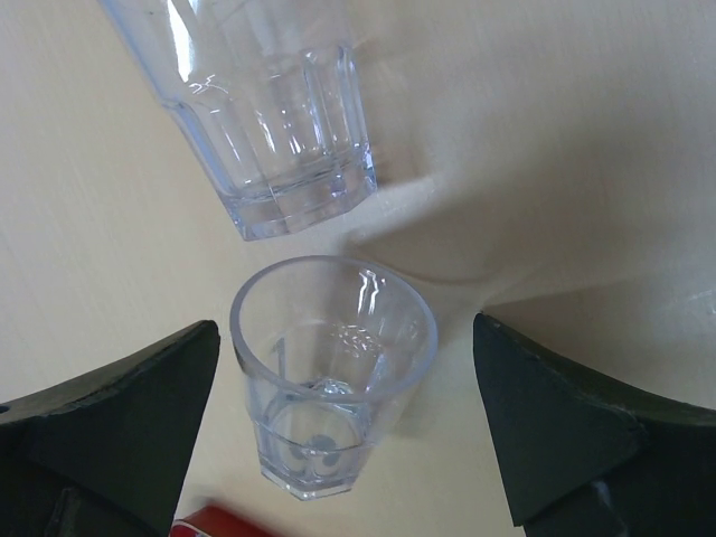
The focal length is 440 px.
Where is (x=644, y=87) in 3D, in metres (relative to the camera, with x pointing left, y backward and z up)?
(-0.070, -0.108, 0.045)

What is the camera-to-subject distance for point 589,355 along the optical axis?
5.33 inches

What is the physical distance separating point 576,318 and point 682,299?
2.7 cm

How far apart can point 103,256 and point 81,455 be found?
20.2cm

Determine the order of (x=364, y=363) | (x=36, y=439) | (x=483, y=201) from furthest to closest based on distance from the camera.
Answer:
(x=364, y=363) > (x=483, y=201) > (x=36, y=439)

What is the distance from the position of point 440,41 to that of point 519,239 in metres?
0.063

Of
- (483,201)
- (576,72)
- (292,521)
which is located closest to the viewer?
(576,72)

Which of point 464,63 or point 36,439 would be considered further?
point 464,63

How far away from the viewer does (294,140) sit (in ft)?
0.384

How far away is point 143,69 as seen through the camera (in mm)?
185

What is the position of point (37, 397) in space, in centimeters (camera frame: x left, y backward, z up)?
(6.2, -8.4, -2.4)

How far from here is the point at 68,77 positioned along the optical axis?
8.40 inches

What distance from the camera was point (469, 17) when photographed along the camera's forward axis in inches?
4.79

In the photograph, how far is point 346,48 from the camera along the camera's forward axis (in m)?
0.139

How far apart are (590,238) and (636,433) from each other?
7.6cm

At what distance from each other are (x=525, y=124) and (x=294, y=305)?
0.103m

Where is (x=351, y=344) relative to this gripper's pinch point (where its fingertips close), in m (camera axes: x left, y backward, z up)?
(-0.002, -0.025, -0.009)

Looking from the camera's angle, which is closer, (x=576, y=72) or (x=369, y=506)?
(x=576, y=72)

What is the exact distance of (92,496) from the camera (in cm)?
7.9

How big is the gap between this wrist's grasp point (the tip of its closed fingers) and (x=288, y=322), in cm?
3.4

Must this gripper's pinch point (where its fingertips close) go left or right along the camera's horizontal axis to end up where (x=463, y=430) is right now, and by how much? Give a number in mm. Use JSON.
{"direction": "right", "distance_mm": 44}

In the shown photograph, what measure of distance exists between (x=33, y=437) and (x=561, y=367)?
0.098 m

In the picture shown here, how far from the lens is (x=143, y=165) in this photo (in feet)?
0.679

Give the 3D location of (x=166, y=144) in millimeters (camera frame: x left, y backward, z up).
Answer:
(86, -195, 56)

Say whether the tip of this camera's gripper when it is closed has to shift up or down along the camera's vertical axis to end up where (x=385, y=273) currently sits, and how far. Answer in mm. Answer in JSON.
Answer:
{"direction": "up", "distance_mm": 19}

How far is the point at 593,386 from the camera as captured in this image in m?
0.085

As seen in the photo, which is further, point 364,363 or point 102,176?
point 102,176
